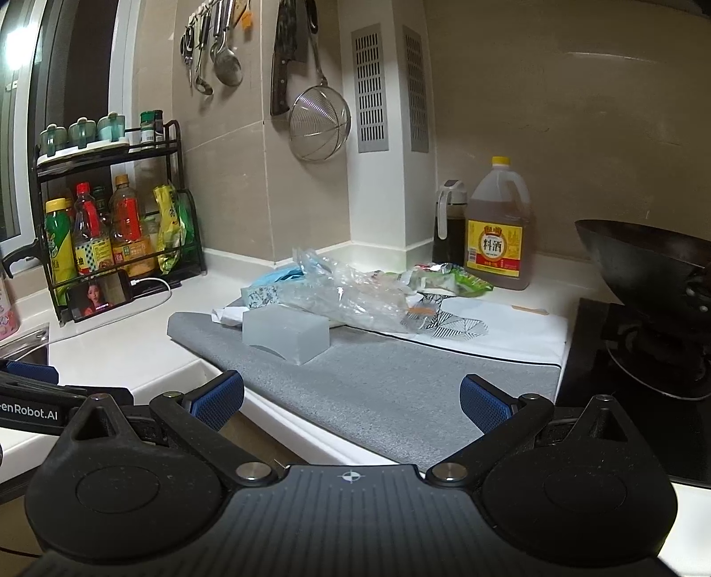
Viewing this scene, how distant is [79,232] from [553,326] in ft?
3.110

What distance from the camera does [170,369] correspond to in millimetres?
389

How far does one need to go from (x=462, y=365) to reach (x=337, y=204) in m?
0.515

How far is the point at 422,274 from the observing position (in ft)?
1.929

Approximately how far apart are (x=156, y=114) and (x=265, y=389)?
2.708 feet

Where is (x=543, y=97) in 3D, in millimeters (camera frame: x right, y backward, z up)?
(397, -541, 432)

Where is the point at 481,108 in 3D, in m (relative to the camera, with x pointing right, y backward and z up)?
(0.280, -0.636, 0.433)

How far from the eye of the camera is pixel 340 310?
0.478m

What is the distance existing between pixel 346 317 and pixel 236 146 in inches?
17.76

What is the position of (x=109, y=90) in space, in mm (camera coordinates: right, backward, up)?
(-767, -647, 636)

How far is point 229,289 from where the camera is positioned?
0.687 meters

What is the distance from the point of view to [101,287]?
0.597 meters

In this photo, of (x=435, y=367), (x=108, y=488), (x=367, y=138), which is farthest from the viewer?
(x=367, y=138)

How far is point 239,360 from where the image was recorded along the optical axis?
14.19 inches

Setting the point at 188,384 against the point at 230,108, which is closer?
the point at 188,384

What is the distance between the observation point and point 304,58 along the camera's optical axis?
561mm

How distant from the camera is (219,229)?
0.750 meters

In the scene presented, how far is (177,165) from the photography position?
764 mm

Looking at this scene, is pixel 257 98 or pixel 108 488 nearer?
pixel 108 488

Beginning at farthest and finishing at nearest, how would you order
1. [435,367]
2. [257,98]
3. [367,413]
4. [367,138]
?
[367,138] > [257,98] > [435,367] > [367,413]

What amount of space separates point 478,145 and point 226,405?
75.8 cm

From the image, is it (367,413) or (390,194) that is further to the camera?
(390,194)

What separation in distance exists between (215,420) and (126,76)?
113.8 cm
